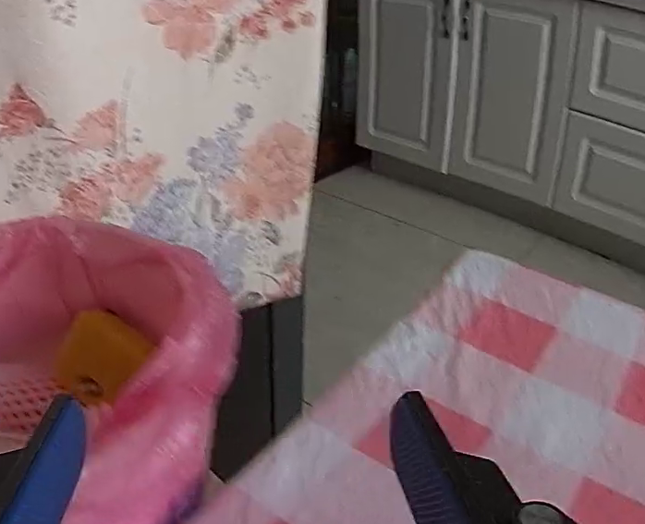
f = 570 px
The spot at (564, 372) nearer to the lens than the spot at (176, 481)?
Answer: No
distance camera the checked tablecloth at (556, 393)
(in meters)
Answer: 0.315 m
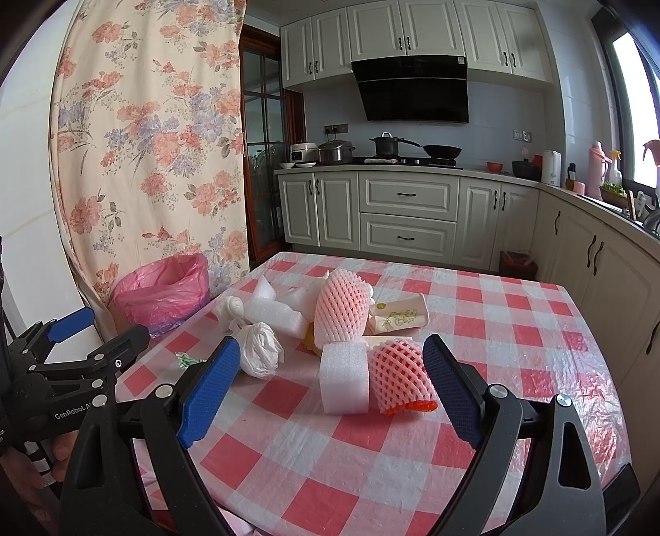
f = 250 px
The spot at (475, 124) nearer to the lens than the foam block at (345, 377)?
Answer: No
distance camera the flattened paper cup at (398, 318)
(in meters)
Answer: 0.379 m
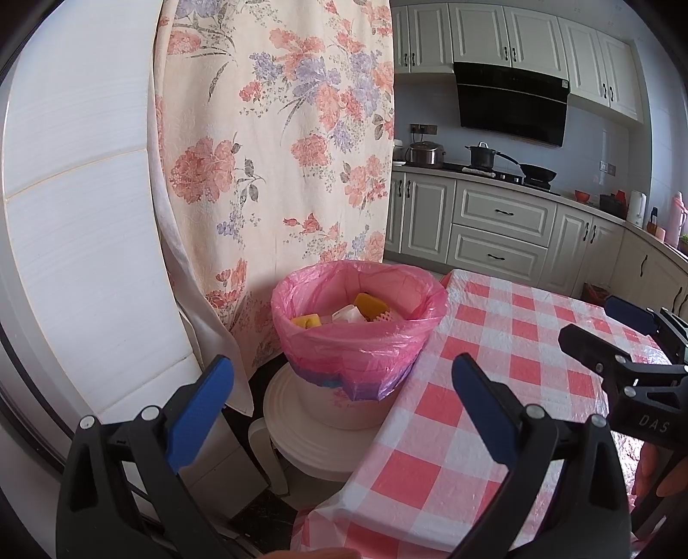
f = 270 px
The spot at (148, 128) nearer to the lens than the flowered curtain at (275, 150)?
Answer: Yes
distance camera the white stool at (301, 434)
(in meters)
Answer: 0.392 m
